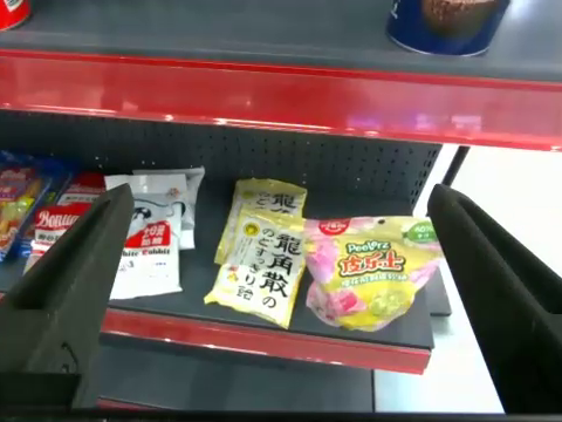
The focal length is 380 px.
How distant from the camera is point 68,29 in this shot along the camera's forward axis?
0.26m

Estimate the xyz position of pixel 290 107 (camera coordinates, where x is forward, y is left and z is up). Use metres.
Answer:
(0.239, -0.006, 0.064)

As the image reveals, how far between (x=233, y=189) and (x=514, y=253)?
2.178 ft

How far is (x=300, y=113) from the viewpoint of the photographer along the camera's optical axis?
240 mm

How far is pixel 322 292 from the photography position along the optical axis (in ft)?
1.71

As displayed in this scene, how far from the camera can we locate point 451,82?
229 mm

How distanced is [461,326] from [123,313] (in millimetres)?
972

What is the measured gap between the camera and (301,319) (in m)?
0.57

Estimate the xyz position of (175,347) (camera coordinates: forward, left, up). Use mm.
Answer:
(923, 259, -335)

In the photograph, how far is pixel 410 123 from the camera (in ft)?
0.79

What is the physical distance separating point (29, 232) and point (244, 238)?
0.38m

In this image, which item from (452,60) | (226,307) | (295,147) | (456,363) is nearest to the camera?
(452,60)

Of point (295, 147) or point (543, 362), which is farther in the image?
point (295, 147)

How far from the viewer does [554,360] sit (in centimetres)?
7.6

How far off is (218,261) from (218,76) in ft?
1.42

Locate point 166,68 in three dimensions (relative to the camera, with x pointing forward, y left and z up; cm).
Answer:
(23.5, 7.1, 8.9)

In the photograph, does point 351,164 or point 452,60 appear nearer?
point 452,60

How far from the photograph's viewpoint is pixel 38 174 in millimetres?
700

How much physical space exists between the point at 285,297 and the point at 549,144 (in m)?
0.41

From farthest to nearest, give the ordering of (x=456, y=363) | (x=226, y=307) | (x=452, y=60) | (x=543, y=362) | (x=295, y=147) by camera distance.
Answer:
(x=456, y=363), (x=295, y=147), (x=226, y=307), (x=452, y=60), (x=543, y=362)

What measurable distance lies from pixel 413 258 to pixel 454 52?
291 mm

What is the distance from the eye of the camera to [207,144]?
69.9cm

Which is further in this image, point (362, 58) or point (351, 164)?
point (351, 164)
